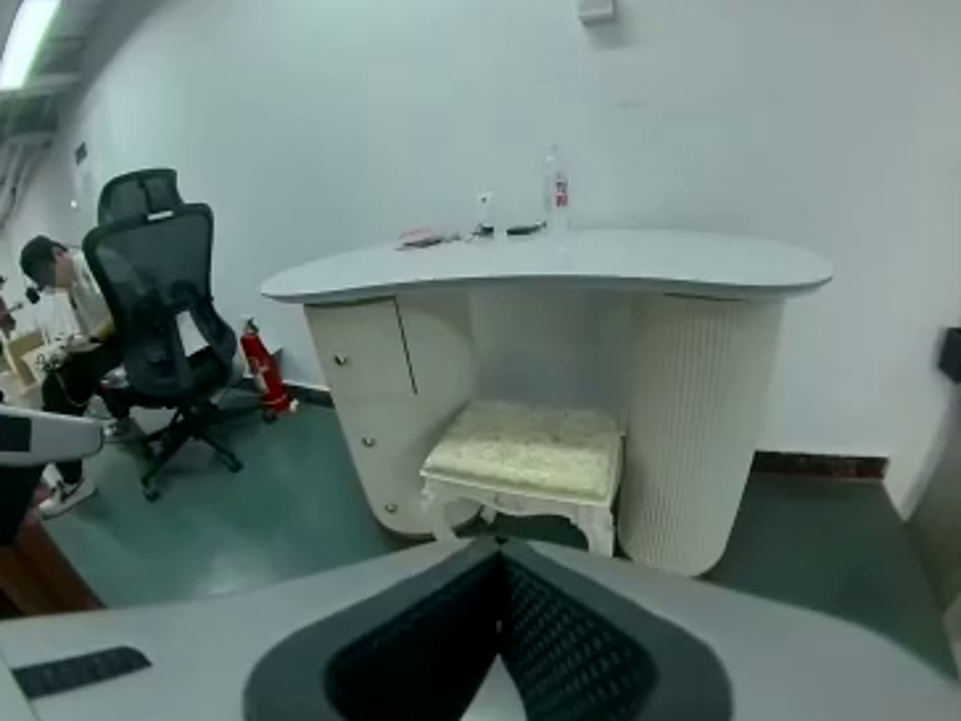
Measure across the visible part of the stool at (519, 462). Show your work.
Actual size ≈ 35.3 cm
Edge pixels: (435, 442), (620, 487)
Size in pixels = √((620 − 435)² + (487 − 442)²) = 190 px
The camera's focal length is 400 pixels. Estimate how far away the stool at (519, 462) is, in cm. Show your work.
Distance = focal length × actual size / size in pixels = 400 × 35.3 / 190 = 74.3 cm
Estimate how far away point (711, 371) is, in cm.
60.3
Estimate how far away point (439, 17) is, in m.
0.914
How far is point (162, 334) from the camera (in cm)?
114.6
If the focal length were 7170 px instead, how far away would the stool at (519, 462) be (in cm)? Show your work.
Distance = focal length × actual size / size in pixels = 7170 × 35.3 / 190 = 1332.1 cm
